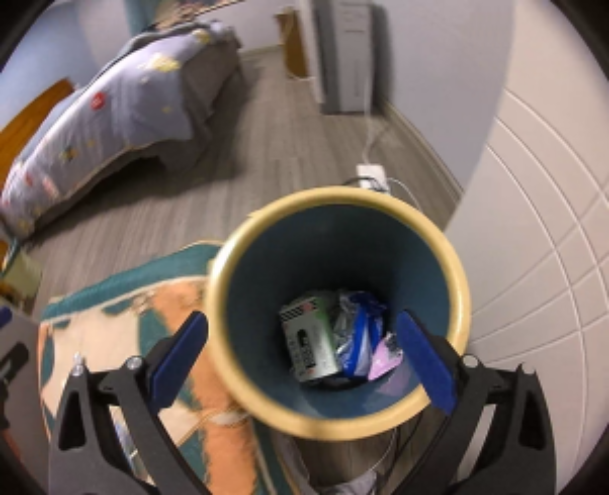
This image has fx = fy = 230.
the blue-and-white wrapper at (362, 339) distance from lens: 34 cm
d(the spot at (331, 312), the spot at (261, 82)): 159 cm
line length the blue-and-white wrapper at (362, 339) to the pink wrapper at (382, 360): 5 cm
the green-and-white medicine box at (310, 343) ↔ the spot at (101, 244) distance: 89 cm
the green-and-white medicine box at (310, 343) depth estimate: 34 cm
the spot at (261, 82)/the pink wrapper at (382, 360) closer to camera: the pink wrapper at (382, 360)
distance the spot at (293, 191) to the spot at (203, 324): 59 cm
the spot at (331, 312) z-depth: 38 cm
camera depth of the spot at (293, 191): 66 cm
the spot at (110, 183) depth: 90 cm
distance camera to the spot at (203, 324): 10 cm
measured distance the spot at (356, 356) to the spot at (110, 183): 135 cm
